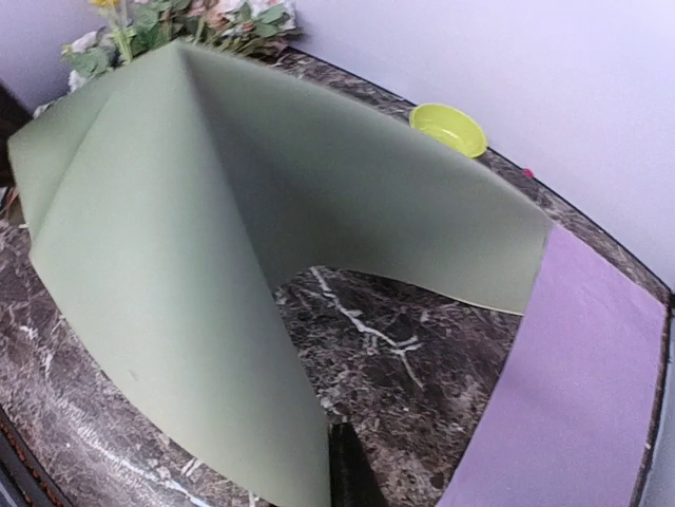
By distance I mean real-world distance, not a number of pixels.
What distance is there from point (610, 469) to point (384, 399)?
0.31 meters

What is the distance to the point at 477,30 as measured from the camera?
16.85 inches

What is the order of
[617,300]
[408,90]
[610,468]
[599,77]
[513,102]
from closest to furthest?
[610,468] < [599,77] < [617,300] < [513,102] < [408,90]

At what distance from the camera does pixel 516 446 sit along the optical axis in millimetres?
303

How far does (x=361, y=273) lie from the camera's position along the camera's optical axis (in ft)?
1.27

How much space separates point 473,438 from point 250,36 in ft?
2.04

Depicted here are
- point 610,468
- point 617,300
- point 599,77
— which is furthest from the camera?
point 617,300

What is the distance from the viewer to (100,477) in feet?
0.80

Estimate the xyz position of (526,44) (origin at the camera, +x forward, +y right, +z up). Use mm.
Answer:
(398, 282, 296)

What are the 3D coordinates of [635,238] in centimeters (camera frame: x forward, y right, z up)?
(47.1, 53.6, 2.8)

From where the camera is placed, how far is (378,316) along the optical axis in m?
0.36

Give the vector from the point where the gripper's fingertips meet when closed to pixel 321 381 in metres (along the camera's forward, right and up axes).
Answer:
(0.229, -0.006, -0.066)

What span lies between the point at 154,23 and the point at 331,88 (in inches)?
12.20

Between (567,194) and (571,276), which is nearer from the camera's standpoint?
(571,276)

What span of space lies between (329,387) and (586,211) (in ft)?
1.71

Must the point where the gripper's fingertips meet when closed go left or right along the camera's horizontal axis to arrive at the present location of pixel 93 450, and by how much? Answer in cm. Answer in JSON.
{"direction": "left", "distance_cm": 22.0}

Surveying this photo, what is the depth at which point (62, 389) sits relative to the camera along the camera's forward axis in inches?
10.91

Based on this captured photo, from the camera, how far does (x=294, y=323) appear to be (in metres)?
0.35

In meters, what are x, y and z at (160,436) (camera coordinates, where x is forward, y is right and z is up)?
(0.276, -0.152, -0.165)

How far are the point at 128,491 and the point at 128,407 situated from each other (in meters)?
0.08

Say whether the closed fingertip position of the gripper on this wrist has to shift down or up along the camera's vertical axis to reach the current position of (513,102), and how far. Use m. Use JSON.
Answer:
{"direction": "up", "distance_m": 0.286}

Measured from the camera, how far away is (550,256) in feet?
1.42

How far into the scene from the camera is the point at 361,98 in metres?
0.55

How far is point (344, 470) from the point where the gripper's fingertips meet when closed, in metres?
0.03

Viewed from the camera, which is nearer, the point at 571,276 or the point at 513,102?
the point at 571,276

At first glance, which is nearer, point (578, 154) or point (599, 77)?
point (599, 77)

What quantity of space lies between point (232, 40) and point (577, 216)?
60.6cm
